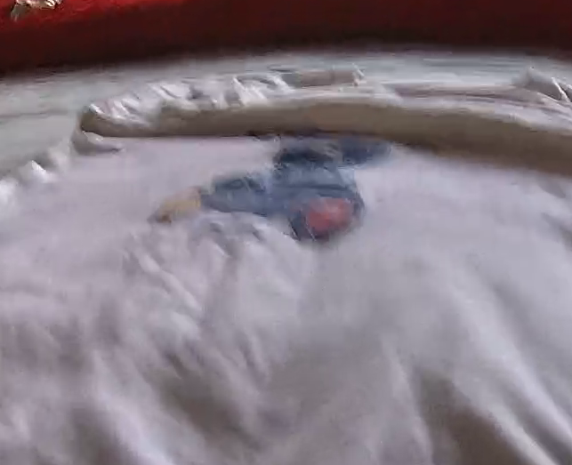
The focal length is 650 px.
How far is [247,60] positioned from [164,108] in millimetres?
308

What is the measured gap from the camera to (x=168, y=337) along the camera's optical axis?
0.22 m

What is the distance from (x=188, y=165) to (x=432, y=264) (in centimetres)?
18.5

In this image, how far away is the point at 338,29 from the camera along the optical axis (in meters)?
0.82

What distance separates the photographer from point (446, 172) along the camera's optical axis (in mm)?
327

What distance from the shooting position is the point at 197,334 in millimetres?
218

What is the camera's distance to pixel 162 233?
29.6cm

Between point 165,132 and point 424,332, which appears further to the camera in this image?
point 165,132

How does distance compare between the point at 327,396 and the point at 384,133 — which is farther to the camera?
the point at 384,133

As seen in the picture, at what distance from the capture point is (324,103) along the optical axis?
0.41 m

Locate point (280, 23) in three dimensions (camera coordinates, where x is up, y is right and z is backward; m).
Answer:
(0.278, -0.014, -0.850)

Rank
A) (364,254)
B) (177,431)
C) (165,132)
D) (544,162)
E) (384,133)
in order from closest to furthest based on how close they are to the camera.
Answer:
(177,431) → (364,254) → (544,162) → (384,133) → (165,132)

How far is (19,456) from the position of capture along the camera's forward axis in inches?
6.91

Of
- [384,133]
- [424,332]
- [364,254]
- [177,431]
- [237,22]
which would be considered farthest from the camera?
[237,22]

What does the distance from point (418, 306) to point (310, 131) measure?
8.15 inches

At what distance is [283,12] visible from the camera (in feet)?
2.77

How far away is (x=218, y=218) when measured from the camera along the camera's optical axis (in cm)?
30.3

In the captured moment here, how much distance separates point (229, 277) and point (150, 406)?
2.81 inches

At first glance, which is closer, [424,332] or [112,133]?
[424,332]

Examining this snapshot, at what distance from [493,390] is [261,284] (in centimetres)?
9.6

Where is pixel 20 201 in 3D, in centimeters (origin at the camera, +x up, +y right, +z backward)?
(2.5, -15.8, -37.7)

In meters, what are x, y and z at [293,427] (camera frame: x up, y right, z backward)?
(-0.054, 0.002, -0.178)

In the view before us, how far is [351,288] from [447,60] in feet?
1.59
